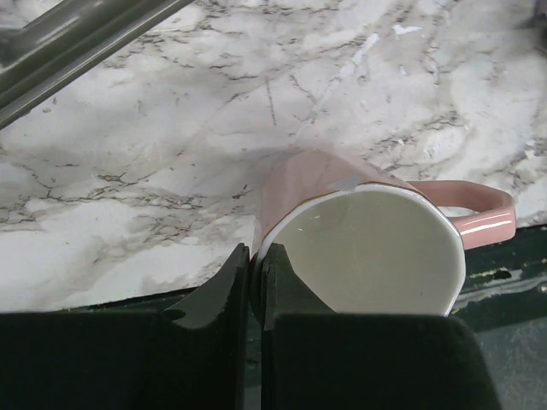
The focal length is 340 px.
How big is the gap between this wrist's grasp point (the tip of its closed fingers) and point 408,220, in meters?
0.065

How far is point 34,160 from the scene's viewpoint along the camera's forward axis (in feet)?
0.691

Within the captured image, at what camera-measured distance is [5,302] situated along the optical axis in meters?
0.248

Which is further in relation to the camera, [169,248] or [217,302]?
[169,248]

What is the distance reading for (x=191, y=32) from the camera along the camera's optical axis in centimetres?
19.8

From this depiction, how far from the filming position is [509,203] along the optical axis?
140 millimetres

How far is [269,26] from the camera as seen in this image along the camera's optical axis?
0.204 meters

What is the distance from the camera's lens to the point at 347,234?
0.189 meters

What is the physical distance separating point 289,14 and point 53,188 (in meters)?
0.189

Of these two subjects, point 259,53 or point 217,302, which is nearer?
point 217,302

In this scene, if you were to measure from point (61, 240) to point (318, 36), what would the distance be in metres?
0.224

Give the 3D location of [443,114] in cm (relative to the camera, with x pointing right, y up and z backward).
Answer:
(12.6, 7.2, -25.1)

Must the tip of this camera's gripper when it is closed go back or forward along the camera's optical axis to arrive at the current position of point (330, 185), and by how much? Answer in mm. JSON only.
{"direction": "back", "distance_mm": 26}

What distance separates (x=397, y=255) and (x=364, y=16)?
0.507 ft

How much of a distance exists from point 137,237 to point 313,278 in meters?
0.140

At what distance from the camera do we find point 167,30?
195mm

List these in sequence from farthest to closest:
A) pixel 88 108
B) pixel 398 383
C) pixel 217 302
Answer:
pixel 88 108, pixel 217 302, pixel 398 383

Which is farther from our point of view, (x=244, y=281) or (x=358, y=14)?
(x=358, y=14)

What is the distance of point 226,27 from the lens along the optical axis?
7.89 inches

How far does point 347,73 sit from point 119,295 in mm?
239

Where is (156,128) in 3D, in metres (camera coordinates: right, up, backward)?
(-0.078, 0.053, -0.217)

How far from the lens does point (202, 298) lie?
8.5 cm

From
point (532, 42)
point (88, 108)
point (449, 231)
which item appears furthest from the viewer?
point (532, 42)

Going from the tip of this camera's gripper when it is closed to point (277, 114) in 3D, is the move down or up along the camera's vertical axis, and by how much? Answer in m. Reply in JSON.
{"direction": "up", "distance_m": 0.083}

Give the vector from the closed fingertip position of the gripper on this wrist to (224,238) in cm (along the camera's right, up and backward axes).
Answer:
(-3.3, -0.4, -11.1)

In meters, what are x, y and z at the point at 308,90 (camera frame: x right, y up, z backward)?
(0.021, 0.080, -0.225)

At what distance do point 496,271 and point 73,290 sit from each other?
0.385 metres
